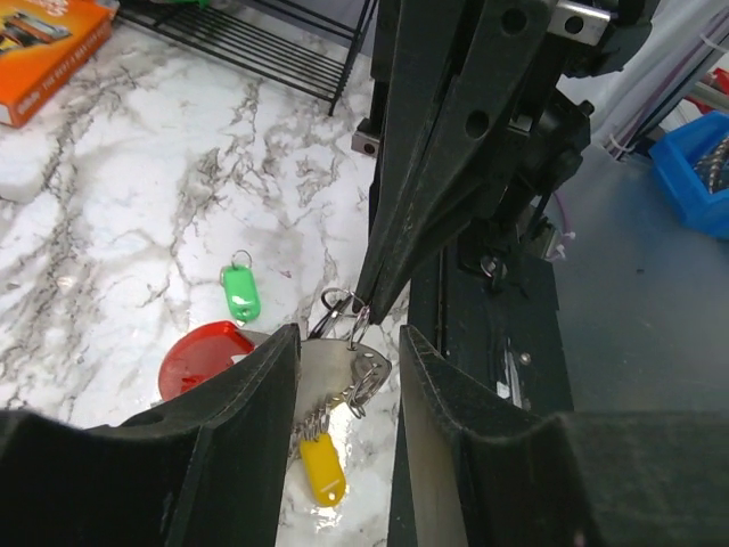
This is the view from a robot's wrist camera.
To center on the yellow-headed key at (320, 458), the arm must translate left.
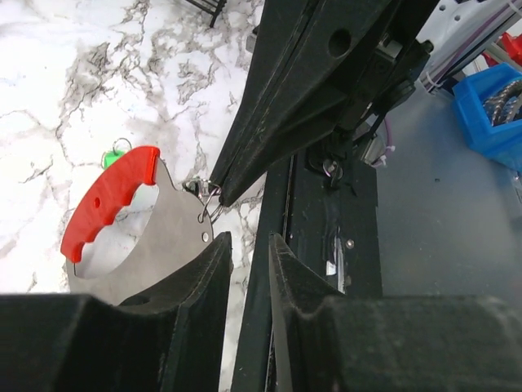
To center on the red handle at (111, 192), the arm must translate left.
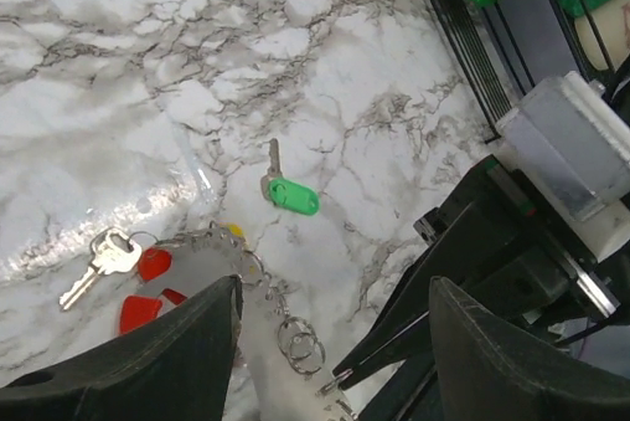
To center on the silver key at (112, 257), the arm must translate left.
